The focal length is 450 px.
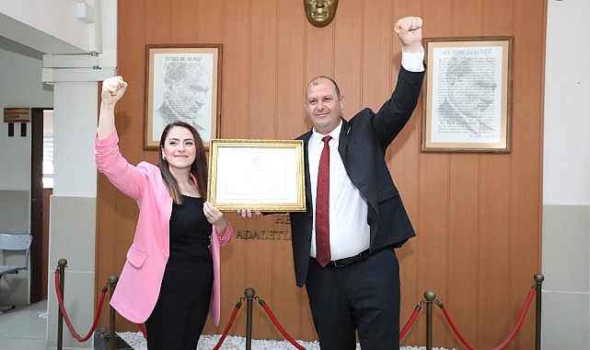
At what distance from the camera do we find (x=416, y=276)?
3436mm

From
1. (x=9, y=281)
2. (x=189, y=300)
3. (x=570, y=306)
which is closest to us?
(x=189, y=300)

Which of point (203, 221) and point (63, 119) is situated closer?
point (203, 221)

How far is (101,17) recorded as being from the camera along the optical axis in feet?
11.8

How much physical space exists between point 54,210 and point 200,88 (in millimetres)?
1507

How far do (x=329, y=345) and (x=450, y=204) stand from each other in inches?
66.8

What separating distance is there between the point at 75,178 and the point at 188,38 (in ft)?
4.69

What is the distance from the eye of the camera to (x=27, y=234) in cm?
507

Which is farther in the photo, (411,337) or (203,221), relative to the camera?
(411,337)

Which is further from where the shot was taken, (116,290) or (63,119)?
(63,119)

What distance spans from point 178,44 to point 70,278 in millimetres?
2045

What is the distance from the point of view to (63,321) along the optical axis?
3473 mm

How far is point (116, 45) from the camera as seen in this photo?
3.62 m

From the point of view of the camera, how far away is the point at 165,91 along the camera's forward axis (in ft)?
11.8

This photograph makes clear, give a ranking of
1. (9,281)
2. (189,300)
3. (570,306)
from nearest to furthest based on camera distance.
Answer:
(189,300) → (570,306) → (9,281)

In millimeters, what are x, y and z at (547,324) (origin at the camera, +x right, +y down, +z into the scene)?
(1832, 1086, 3285)

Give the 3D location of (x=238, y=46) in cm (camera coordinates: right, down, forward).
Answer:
(-44, -101, 356)

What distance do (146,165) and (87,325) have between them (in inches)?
82.1

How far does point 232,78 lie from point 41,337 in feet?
9.44

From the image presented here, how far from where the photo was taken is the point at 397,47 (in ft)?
11.3

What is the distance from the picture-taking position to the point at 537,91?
3.30m

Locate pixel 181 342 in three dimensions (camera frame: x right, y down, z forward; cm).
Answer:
(-52, 77, 207)

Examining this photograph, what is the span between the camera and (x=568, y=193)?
329 cm
